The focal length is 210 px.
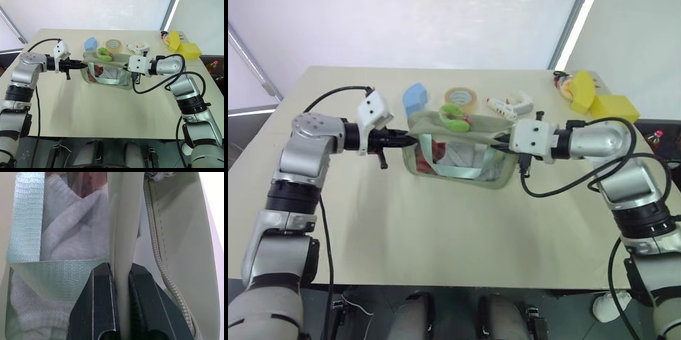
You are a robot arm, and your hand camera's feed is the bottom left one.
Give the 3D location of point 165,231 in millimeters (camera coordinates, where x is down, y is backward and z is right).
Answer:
(-14, -124, 31)

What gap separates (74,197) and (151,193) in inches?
2.41

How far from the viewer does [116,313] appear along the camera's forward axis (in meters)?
0.061

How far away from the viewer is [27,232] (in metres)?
0.132

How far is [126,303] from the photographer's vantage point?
0.071 m

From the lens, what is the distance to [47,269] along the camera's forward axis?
109mm

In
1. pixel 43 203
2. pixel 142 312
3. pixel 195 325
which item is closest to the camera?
pixel 142 312

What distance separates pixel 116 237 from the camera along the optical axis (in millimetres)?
82

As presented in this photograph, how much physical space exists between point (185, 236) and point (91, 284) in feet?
0.251

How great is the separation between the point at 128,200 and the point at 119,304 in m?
0.041

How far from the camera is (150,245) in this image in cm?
12.3

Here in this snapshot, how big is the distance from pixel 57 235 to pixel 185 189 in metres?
0.089

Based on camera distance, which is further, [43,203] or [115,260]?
[43,203]

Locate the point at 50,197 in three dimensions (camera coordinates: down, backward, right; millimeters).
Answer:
(-44, -153, -47)

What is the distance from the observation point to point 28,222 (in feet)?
0.443

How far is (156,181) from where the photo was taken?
123mm

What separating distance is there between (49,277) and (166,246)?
0.068 meters

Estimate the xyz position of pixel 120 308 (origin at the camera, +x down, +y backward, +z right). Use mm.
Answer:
(18, -70, 3)

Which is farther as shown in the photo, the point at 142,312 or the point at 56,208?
the point at 56,208

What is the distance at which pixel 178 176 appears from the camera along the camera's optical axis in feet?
0.427

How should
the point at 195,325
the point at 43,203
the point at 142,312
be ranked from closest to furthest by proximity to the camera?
the point at 142,312 < the point at 195,325 < the point at 43,203

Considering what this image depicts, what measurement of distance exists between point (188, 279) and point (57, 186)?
11.4cm

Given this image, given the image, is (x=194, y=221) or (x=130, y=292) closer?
(x=130, y=292)
